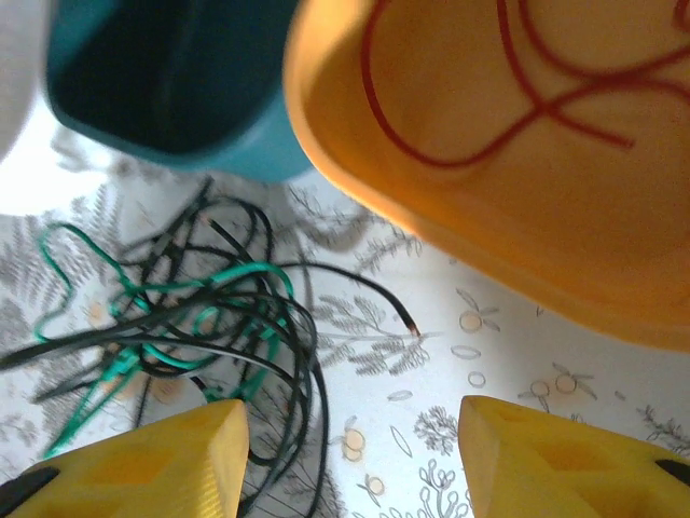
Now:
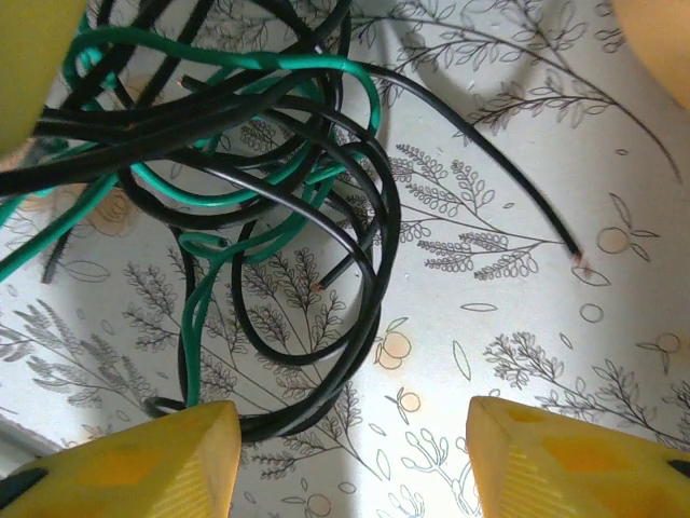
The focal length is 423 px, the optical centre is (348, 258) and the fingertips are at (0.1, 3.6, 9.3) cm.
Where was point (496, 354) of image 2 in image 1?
[423, 430]
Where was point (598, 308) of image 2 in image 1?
[480, 374]
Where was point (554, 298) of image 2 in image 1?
[447, 375]
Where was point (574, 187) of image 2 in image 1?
[432, 293]
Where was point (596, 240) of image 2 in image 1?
[459, 324]
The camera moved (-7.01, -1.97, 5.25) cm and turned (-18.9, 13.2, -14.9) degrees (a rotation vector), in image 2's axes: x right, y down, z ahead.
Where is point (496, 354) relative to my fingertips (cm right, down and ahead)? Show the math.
Same point in image 1: (423, 430)
Lens distortion: small
Corrected for the turn = (423, 430) rotated by (18.9, -13.2, 14.9) degrees = (297, 282)
Shift in x = 297 - 496 = -199 px
Pixels from centre = 297 - 348 = -51 px
Depth = (focal length * move right - pixels from centre * move ahead) / shift = (423 * (-7.01) - (-51) * 5.25) / (-199) = (-2965.23 - (-267.75)) / (-199) = -2697.48 / (-199) = 13.6 cm
Right of the camera = (x - centre x) * depth / focal length = (496 - 348) * 13.6 / 423 = 4.8 cm
Down from the camera = (y - centre y) * depth / focal length = (354 - 258) * 13.6 / 423 = 3.1 cm
Offset = (right, down, depth) - fingertips = (4.8, 3.1, 13.6) - (0.1, 3.6, 9.3) = (4.7, -0.5, 4.3) cm
Would closing now pinch that exact spot? no
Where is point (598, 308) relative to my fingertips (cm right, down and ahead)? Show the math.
Same point in image 1: (480, 374)
Lens distortion: small
Corrected for the turn = (480, 374) rotated by (18.9, -13.2, 14.9) degrees = (362, 246)
Shift in x = 362 - 598 = -236 px
Pixels from centre = 362 - 348 = 14 px
Depth = (focal length * move right - pixels from centre * move ahead) / shift = (423 * (-7.01) - 14 * 5.25) / (-236) = (-2965.23 - 73.5) / (-236) = -3038.73 / (-236) = 12.9 cm
Right of the camera ≈ 7.8 cm
Down from the camera ≈ 1.5 cm
Offset = (right, down, depth) - fingertips = (7.8, 1.5, 12.9) - (0.1, 3.6, 9.3) = (7.7, -2.1, 3.6) cm
Would closing now pinch that exact spot? no
